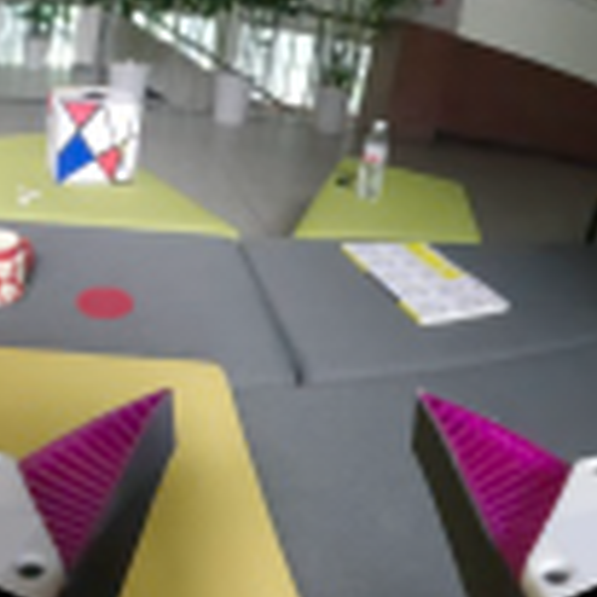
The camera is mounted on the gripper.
[request] What is the depth value of the yellow-green mat at <211, 536> in cm?
[reply] 41 cm
[request] how far between the table at <344, 373> and the small red-and-white cup at <2, 269>
I need it in cm.
[reply] 52 cm
[request] Tell me if the table at <344, 373> is beyond 43 cm from the camera. Reply YES or NO.
[reply] YES
[request] Pixel <466, 55> farther than pixel <344, 182> by in cm?
[reply] 304 cm
[request] For pixel <582, 188> and the small red-and-white cup at <2, 269>, whose distance to the camera is larger?
[reply] pixel <582, 188>
[request] what depth is pixel <443, 130> at
I need it in cm.
[reply] 505 cm
